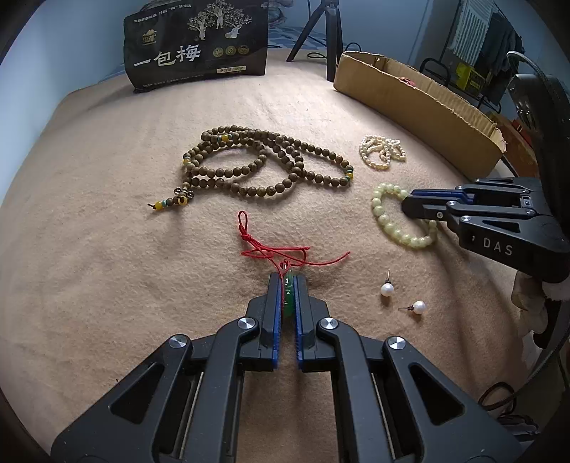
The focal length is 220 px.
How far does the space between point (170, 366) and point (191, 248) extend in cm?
8.4

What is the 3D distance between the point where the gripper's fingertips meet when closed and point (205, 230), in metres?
0.06

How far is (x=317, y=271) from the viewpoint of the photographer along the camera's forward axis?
0.412ft

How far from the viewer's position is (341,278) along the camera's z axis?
0.12 metres

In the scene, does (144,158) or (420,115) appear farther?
(420,115)

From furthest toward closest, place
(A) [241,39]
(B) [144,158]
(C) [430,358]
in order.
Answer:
(A) [241,39] > (B) [144,158] > (C) [430,358]

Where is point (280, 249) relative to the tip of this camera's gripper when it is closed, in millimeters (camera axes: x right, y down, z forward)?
(-3, -20, 0)

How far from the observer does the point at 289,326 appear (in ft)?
0.35

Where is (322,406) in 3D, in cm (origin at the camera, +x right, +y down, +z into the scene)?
(1.9, 9.4, 8.4)

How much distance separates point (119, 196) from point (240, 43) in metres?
0.28

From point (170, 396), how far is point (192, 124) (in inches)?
8.94

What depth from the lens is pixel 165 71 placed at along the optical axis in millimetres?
242

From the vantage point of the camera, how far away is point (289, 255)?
129 millimetres

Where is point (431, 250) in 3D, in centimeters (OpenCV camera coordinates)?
(11.2, 2.0, 14.2)

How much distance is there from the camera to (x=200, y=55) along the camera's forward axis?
0.24m

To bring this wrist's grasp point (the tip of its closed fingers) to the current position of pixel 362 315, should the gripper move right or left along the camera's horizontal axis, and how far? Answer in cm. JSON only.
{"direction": "right", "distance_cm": 4.4}

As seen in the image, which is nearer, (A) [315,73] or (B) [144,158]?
(B) [144,158]

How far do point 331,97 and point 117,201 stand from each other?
280 millimetres

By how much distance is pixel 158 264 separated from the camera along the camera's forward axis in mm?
116

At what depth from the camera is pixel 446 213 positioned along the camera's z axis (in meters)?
0.12

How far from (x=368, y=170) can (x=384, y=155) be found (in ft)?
0.11

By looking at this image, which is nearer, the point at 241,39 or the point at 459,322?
the point at 459,322

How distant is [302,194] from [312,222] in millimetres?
24

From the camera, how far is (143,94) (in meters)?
0.24

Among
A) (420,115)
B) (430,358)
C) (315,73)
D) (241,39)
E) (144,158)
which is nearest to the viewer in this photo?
(430,358)

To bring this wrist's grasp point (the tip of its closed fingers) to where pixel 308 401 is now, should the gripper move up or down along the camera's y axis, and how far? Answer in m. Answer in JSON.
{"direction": "down", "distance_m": 0.056}

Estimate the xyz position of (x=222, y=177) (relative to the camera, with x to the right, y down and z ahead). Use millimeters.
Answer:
(-48, -35, 156)
